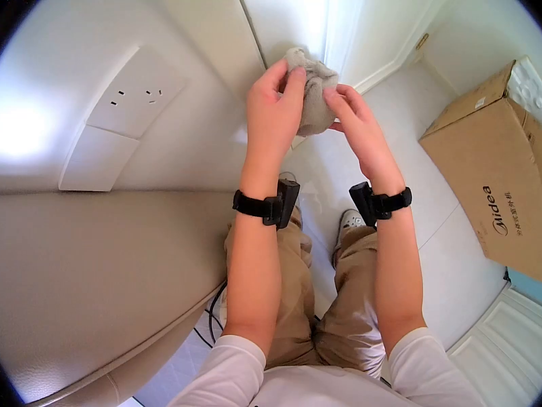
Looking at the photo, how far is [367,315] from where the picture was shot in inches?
12.59

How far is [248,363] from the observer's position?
21.8 centimetres

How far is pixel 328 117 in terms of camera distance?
26.5 cm

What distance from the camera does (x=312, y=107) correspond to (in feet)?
0.80

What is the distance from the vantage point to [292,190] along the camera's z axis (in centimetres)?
30.8

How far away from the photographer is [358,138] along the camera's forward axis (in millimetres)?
240

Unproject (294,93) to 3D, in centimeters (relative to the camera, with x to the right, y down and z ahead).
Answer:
(2.6, -12.5, 21.3)

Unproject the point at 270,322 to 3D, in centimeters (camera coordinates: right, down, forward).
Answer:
(-0.2, 18.1, 27.9)

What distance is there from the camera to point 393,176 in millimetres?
237

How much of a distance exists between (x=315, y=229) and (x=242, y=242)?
2.447ft

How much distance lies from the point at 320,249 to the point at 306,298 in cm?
46.1

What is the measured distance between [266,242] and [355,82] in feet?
2.10

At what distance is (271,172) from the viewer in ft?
0.80

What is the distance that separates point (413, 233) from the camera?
0.828ft

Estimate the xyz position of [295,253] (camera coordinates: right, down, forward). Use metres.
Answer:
(0.042, 0.086, 0.349)
